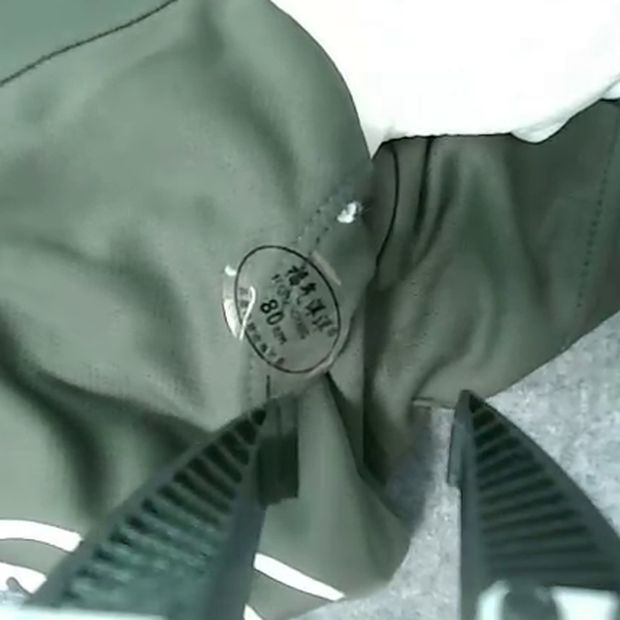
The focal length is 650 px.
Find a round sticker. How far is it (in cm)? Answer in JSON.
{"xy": [288, 314], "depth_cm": 14.4}
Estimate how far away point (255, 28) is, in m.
0.14
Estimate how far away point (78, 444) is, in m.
0.14
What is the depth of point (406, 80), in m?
0.16
